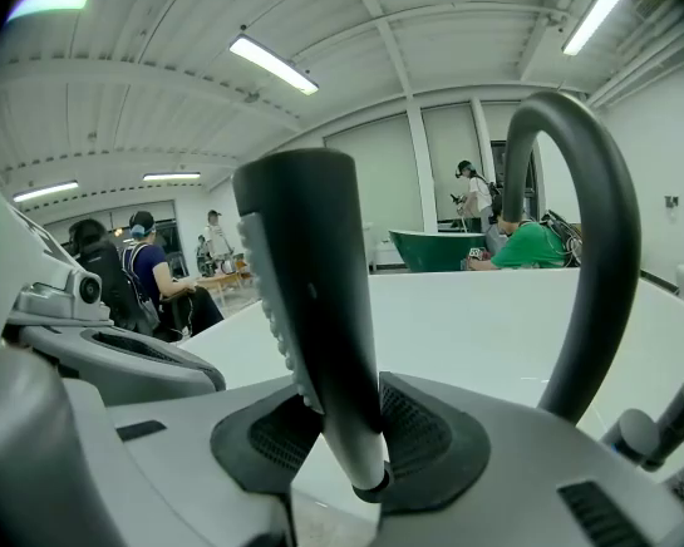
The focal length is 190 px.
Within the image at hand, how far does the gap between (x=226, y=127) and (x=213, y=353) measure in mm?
3916

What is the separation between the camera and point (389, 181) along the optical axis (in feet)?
9.871

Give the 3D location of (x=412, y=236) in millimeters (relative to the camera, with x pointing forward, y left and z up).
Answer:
(2310, -896, 480)

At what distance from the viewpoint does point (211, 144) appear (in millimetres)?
2965

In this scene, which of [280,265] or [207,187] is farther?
[207,187]

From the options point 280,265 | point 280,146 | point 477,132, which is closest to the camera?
point 280,265

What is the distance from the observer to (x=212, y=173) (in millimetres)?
4296

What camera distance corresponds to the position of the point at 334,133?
3.115 m

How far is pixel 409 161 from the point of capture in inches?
109.03

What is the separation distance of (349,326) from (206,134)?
14.213 feet

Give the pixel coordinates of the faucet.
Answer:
[590,237]

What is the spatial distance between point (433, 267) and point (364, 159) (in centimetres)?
221.4

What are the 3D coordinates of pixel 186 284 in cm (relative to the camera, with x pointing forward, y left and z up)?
(116.4, 112.9, -6.8)

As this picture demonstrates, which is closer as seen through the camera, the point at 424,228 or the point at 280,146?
the point at 424,228

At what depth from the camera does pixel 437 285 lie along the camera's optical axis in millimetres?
648

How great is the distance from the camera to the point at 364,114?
2.729 metres

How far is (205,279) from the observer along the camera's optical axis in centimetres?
279.0

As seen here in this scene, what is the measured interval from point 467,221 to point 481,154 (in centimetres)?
109.3
